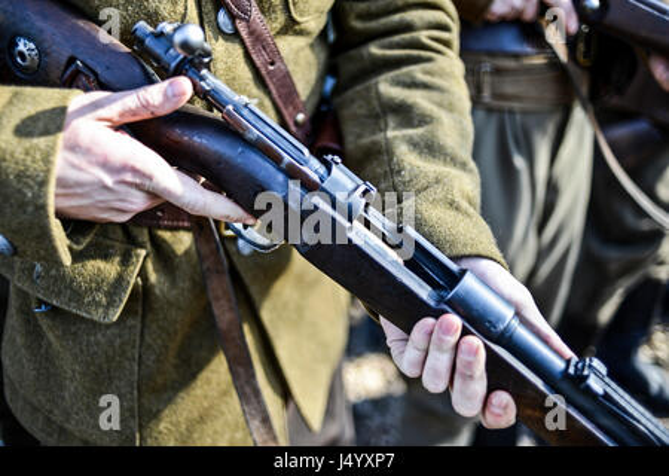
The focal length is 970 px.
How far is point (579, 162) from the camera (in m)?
1.183
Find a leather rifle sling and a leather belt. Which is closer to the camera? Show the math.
Leather rifle sling: pixel (214, 290), depth ≈ 87.5 cm
Leather belt: pixel (516, 81), depth ≈ 107.9 cm
Depths: 87.5 < 107.9
Closer: leather rifle sling
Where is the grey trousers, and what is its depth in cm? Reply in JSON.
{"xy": [521, 226], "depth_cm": 114.1}
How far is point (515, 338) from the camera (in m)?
0.760
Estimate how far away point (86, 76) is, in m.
0.792
